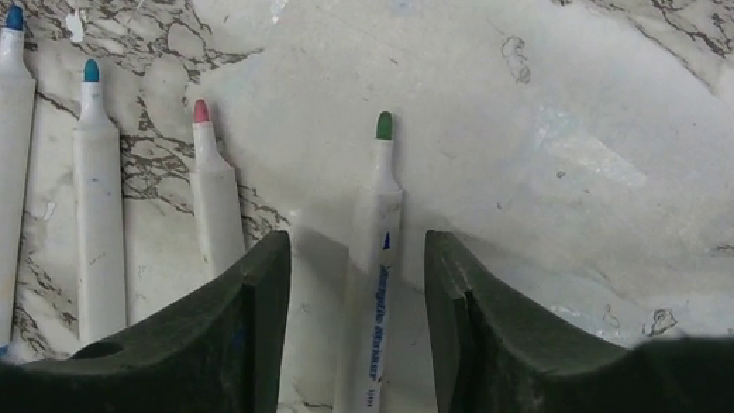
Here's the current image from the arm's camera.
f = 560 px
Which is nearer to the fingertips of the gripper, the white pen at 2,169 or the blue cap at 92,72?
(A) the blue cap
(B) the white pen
A
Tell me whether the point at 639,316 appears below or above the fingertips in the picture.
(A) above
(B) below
B
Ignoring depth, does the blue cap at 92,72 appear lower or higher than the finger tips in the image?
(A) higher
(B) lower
A
